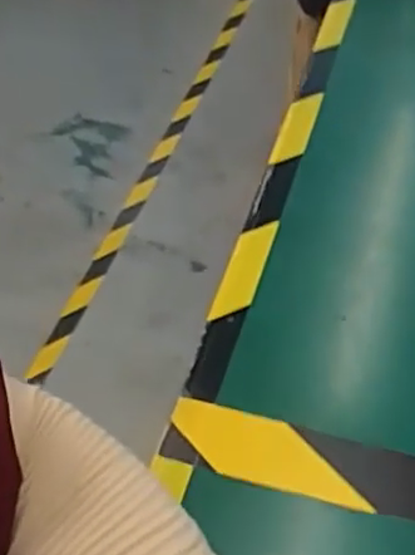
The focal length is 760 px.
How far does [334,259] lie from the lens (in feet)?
2.958

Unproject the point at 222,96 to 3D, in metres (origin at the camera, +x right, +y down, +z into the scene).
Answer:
(0.031, -0.395, 1.814)

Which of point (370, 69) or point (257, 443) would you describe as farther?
point (370, 69)

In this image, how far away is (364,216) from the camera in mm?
901

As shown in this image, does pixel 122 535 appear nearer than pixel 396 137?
Yes

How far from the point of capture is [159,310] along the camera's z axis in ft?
4.896

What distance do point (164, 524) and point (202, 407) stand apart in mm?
108

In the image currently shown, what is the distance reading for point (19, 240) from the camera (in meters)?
1.629

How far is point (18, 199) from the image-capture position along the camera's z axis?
1674 millimetres

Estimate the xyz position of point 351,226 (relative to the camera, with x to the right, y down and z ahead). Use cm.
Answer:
(16.5, -5.4, 90.6)

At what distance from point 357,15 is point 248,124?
814 millimetres

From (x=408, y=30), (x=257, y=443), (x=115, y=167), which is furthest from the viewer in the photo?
(x=115, y=167)

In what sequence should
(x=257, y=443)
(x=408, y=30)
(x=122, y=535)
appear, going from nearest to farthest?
(x=122, y=535)
(x=257, y=443)
(x=408, y=30)

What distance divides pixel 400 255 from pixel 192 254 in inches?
29.00

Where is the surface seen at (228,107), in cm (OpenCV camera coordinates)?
(4.3, -35.7, 174.2)

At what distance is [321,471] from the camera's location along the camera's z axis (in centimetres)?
36.9

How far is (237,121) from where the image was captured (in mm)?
1708

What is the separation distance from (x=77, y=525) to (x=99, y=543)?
0.011 m

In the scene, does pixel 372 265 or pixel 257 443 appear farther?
pixel 372 265

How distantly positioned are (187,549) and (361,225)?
0.663 m

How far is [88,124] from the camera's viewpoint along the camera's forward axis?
1.843 meters

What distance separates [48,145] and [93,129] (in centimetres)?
13.0

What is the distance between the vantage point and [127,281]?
1584 millimetres
